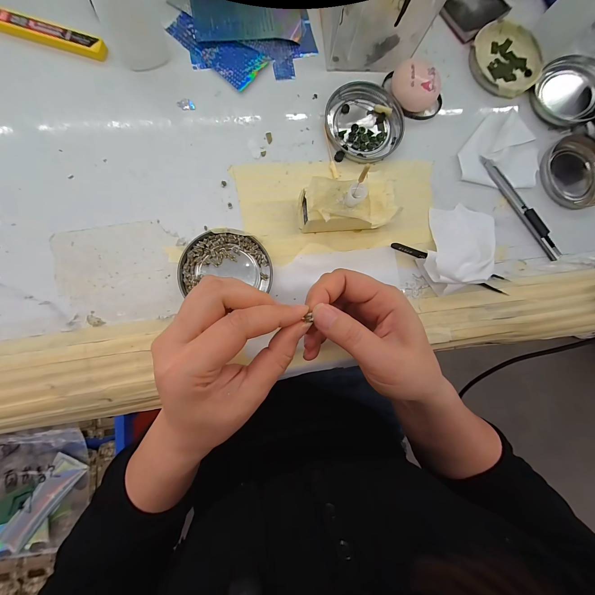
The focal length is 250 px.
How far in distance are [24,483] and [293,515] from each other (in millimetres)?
551

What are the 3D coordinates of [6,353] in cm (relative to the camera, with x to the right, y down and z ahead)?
(-23.7, 4.6, 20.4)

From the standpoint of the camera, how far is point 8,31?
0.719 ft

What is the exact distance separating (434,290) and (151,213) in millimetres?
279

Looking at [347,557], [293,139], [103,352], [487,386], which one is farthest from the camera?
[487,386]

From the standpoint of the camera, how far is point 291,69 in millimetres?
252

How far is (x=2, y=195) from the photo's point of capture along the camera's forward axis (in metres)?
0.21

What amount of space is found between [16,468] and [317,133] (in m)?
0.71

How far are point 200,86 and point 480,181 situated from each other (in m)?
0.30

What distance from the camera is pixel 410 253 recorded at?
248mm

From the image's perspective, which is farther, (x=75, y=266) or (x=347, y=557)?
(x=75, y=266)

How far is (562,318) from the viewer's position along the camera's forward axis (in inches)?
10.11

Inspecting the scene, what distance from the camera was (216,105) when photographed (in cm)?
24.1

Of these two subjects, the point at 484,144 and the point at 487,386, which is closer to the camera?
the point at 484,144

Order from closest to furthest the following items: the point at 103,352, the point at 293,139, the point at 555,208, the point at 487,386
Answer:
the point at 103,352 → the point at 293,139 → the point at 555,208 → the point at 487,386

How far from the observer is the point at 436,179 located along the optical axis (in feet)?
0.85

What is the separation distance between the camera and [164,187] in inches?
9.18

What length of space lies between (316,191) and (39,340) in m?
0.26

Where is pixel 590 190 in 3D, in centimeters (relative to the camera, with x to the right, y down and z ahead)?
(33.4, -12.2, 28.7)

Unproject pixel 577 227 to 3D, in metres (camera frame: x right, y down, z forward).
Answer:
(0.302, -0.076, 0.271)

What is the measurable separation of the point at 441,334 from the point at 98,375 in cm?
31.1

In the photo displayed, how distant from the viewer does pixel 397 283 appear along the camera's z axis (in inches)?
9.79

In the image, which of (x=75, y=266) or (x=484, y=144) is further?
(x=484, y=144)
